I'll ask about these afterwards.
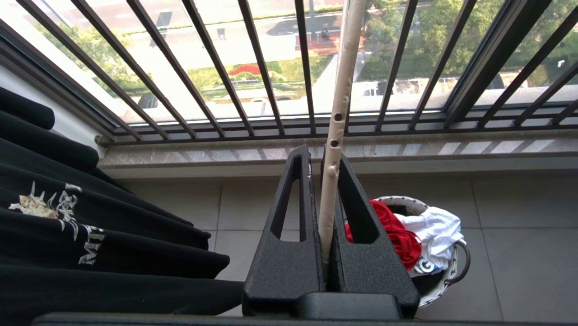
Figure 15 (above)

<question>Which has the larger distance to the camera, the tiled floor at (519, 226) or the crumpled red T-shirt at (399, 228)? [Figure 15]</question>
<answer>The tiled floor.</answer>
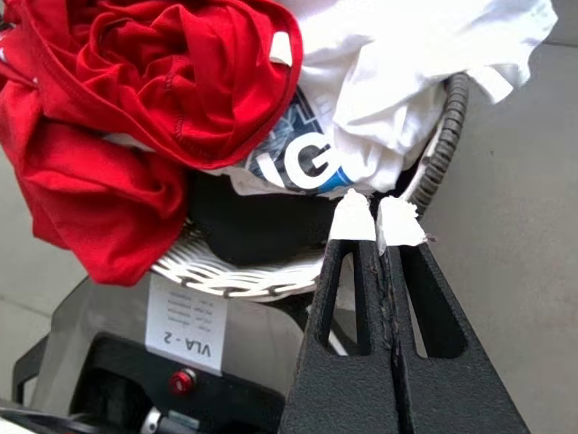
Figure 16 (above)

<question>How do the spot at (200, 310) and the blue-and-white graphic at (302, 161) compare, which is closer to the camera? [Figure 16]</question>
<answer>The blue-and-white graphic at (302, 161).</answer>
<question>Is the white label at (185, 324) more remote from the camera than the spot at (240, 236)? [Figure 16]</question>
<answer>Yes.</answer>
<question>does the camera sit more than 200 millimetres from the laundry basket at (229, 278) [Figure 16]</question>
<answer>Yes.</answer>
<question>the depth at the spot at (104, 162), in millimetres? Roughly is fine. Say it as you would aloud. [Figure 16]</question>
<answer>Four hundred three millimetres.</answer>
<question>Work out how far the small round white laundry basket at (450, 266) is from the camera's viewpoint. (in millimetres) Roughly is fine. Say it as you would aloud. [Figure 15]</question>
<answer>Nine hundred forty millimetres.</answer>
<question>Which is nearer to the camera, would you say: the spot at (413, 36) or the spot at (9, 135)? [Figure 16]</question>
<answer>The spot at (413, 36).</answer>
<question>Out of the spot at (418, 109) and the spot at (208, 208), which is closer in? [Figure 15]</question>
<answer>The spot at (418, 109).</answer>
